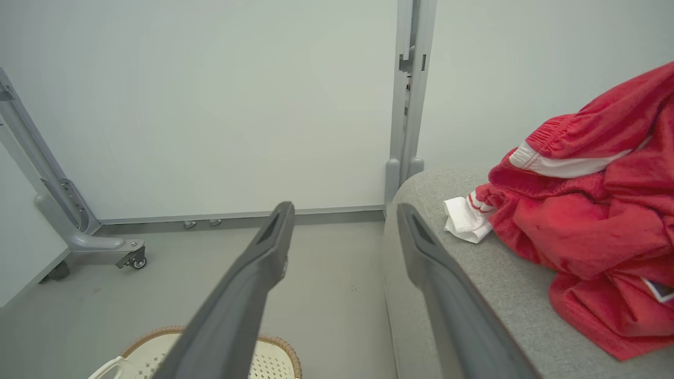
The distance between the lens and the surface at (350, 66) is 60.7 cm.
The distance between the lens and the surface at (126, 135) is 67.5 cm.
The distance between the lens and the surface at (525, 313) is 21.5 cm.
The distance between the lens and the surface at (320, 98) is 64.3 cm.
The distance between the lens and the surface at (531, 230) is 22.0 cm.
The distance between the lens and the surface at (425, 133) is 69.6 cm.
